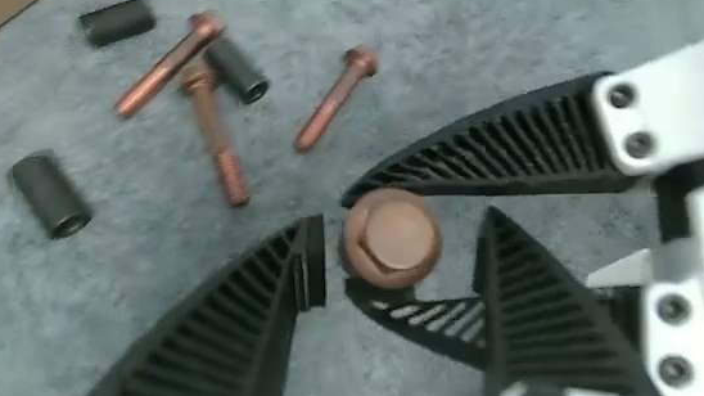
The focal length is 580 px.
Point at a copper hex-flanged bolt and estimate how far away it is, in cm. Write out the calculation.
Position in the image: (198, 82)
Opposite edges: (191, 64), (247, 202)
Span in the image = sqrt((247 - 191)**2 + (202 - 64)**2) = 149 px
True span ~ 7.6 cm
Depth = focal length * true span / span in the image = 580 * 7.6 / 149 = 29.6 cm
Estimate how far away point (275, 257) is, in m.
0.113
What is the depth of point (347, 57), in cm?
33.4
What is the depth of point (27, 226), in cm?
24.5
